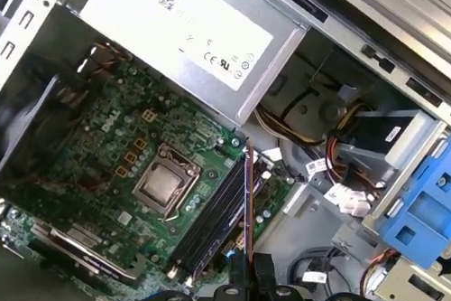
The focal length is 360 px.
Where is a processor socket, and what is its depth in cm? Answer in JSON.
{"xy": [171, 174], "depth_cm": 38.2}
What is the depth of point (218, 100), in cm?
23.7
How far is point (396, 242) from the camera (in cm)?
23.6
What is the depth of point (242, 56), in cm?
23.3
